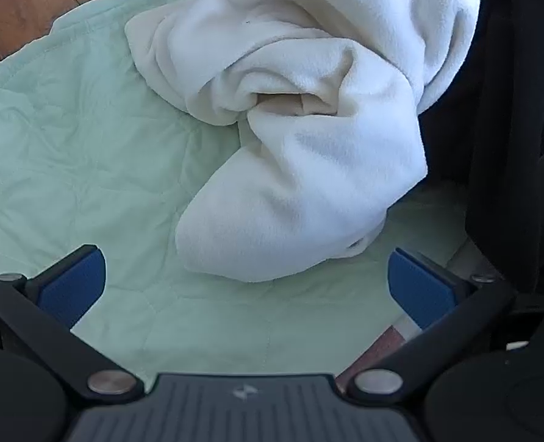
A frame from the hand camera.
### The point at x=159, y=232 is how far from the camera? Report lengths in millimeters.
386 millimetres or so.

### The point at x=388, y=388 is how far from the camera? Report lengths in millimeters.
68 millimetres or so.

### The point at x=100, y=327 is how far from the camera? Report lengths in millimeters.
349 millimetres or so.

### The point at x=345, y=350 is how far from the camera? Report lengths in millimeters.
363 millimetres or so.

